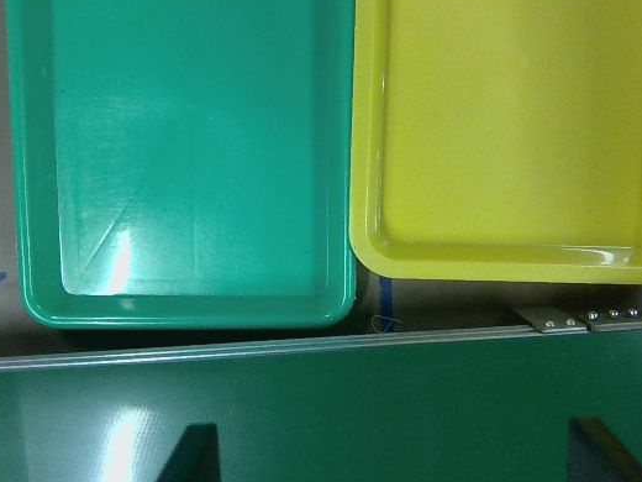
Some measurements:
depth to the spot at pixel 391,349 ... 39 cm
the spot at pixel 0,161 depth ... 45 cm
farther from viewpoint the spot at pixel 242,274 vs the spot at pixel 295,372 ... the spot at pixel 242,274
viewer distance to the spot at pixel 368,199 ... 42 cm
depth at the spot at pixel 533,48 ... 43 cm
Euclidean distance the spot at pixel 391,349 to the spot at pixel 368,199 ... 11 cm
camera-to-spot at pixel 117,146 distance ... 45 cm
